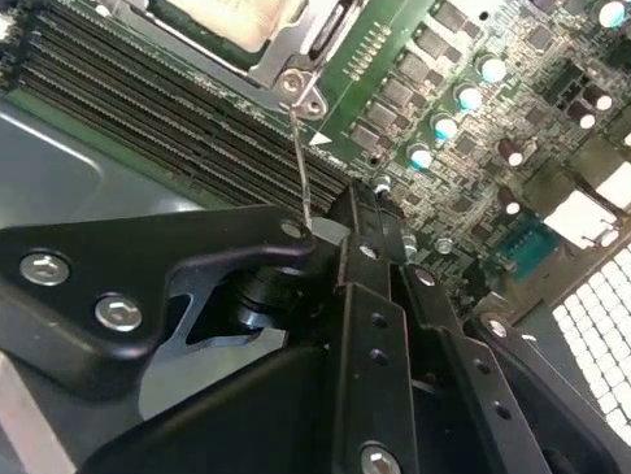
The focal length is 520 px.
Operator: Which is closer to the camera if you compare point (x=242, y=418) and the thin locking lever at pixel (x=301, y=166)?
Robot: point (x=242, y=418)
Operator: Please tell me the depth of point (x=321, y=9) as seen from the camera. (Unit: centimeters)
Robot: 17.4
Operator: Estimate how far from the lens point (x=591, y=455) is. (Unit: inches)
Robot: 3.5
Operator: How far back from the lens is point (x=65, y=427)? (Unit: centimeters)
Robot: 6.3
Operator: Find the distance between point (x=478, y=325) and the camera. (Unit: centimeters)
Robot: 11.5
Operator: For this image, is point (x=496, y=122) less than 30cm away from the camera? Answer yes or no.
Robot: Yes
